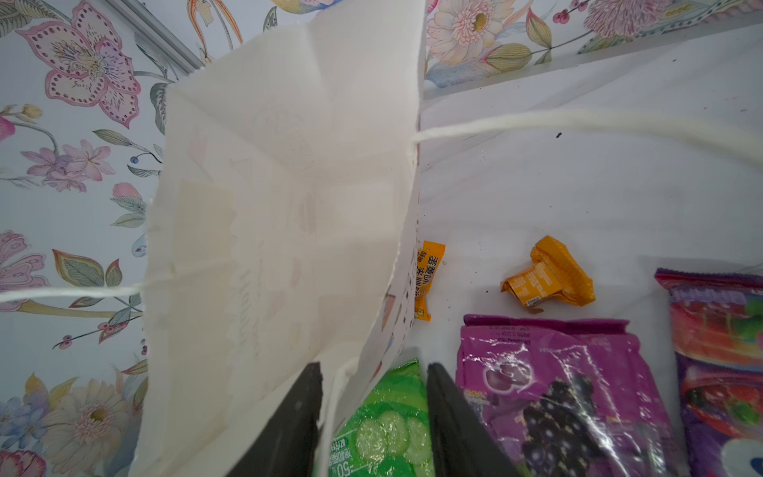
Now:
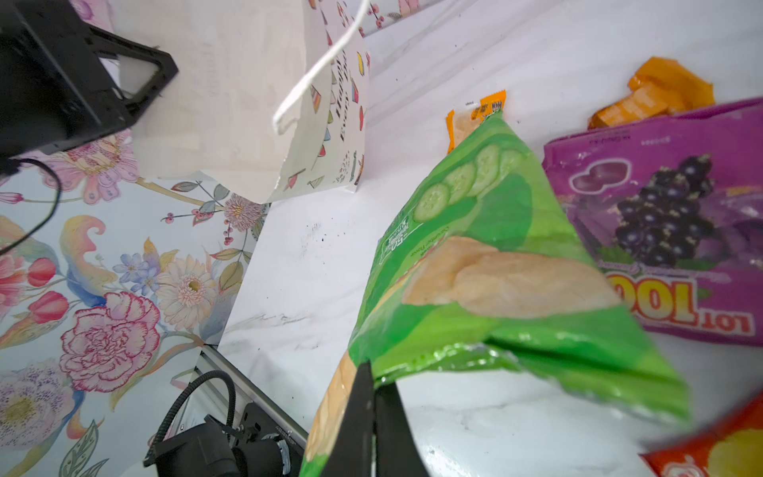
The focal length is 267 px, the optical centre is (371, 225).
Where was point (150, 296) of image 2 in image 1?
[32, 446]
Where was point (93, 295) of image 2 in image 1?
out of view
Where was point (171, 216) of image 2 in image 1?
[68, 339]
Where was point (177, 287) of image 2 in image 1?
[74, 423]
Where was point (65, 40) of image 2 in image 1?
moved
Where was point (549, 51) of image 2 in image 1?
[469, 194]
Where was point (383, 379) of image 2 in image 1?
moved
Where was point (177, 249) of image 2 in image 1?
[76, 376]
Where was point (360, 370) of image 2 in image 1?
moved
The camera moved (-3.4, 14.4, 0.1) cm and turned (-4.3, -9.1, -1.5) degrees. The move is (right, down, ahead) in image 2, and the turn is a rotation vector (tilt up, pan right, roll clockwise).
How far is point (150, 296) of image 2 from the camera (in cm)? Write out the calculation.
In image 1: (32, 446)
Lens distortion: small, but non-square pixels can throw off triangulation
Depth ~ 50.3 cm
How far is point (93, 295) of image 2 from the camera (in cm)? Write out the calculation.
In image 1: out of view, so can't triangulate
Depth ~ 44.3 cm
